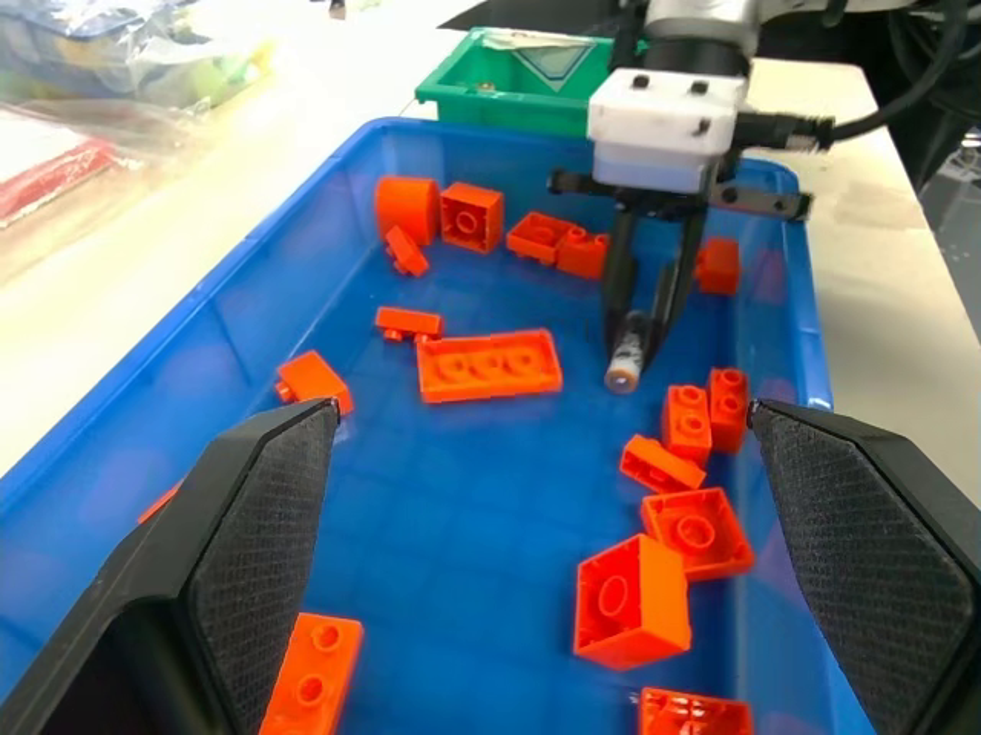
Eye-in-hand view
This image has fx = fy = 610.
[INFO] the long orange block @ column 512, row 363 length: 6cm
[INFO] the long orange block @ column 512, row 363 range from camera: 27cm
